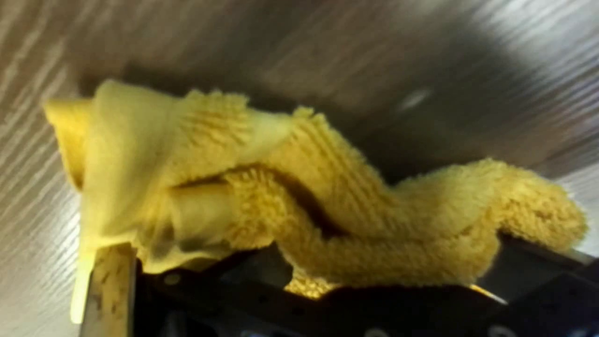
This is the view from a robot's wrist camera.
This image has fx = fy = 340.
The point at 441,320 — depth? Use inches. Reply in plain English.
The z-distance from the camera to the point at 441,320 is 3.2 inches.
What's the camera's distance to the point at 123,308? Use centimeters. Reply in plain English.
The distance from the camera to the point at 123,308 is 8.3 centimeters.
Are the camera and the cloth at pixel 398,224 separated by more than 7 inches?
no
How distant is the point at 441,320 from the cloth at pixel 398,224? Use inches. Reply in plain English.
Going straight from the cloth at pixel 398,224 to the point at 441,320 covers 1.2 inches.
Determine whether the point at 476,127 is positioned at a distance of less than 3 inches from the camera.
no
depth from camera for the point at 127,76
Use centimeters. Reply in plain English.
Looking through the camera, the point at 127,76 is about 9.1 centimeters away.
